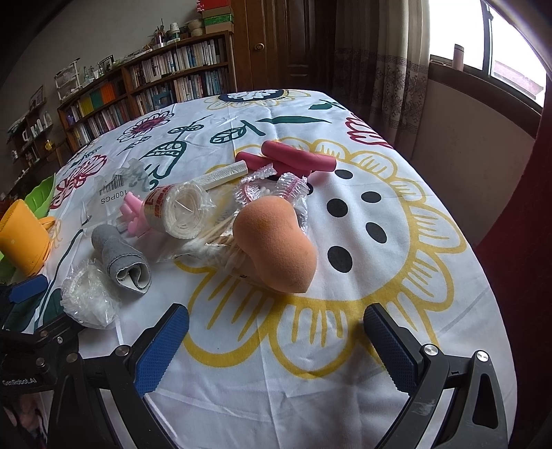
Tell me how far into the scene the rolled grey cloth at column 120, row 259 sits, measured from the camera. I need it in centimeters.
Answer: 11
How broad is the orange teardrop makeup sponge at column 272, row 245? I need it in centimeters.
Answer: 3
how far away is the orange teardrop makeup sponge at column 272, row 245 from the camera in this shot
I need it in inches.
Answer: 4
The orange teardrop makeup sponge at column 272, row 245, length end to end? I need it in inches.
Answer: 2
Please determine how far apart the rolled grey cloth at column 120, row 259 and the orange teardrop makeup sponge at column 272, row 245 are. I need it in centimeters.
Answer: 10
